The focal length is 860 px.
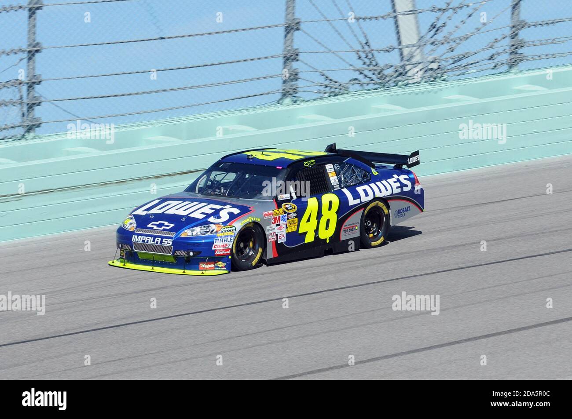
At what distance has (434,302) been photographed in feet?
27.2

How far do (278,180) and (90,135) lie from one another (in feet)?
16.5

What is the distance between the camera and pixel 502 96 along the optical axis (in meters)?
16.5

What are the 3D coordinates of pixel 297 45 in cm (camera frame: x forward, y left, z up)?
(1487, -19, 284)

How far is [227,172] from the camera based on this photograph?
10.6 metres

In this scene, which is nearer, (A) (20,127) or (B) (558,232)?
(B) (558,232)

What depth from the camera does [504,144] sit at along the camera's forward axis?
16.5 m

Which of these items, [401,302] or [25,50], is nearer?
[401,302]

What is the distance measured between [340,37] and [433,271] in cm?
681

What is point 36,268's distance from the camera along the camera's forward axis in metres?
10.4

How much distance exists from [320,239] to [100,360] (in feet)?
13.0

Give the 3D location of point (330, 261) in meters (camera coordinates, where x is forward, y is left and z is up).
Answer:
(10.20, -0.52, -0.62)

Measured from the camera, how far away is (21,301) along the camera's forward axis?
8.92m

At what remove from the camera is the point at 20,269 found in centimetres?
1043

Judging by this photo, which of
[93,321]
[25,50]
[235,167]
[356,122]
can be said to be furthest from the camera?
[356,122]

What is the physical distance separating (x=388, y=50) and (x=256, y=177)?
672cm

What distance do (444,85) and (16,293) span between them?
10.2 meters

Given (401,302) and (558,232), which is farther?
(558,232)

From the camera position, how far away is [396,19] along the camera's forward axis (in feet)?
52.6

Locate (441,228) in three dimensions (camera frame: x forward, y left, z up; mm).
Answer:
(11766, -2121, -259)

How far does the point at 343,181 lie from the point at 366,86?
19.6 feet

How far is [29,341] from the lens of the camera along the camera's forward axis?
7543 millimetres
